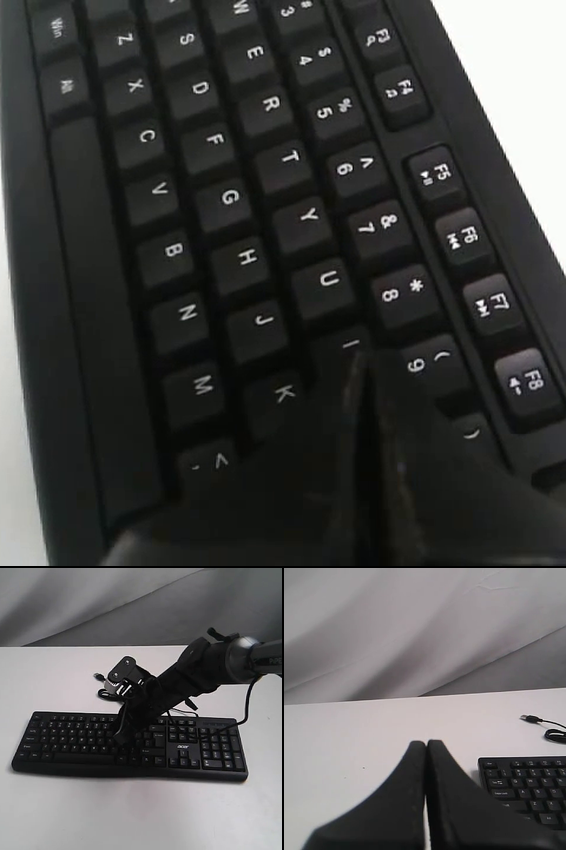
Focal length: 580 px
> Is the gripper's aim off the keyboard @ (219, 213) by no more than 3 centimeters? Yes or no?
No.
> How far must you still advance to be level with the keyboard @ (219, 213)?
I'd say 5.3 centimeters.
